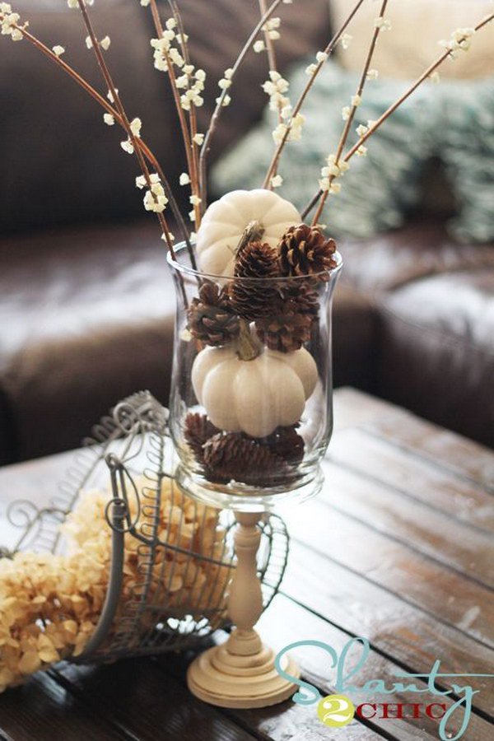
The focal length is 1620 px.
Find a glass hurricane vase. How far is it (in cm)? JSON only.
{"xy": [251, 436], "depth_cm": 129.7}
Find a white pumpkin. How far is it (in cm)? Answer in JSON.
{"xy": [253, 388], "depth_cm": 128.4}
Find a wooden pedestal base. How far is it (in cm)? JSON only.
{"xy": [240, 674], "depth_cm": 139.5}
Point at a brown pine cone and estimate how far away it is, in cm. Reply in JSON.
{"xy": [242, 460], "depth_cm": 129.7}
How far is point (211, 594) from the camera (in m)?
1.412
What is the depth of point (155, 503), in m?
1.425
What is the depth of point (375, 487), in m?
1.805
